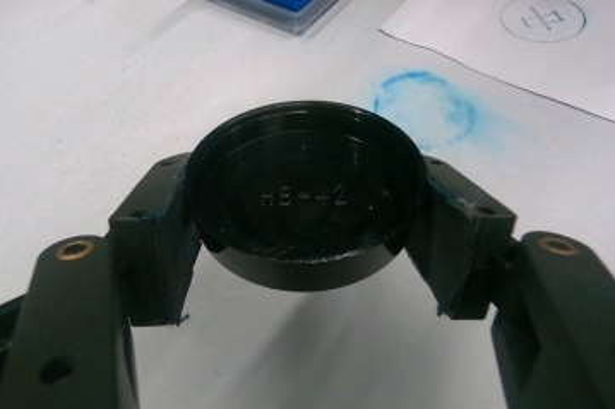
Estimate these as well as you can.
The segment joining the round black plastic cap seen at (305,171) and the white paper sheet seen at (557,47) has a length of 17 cm.
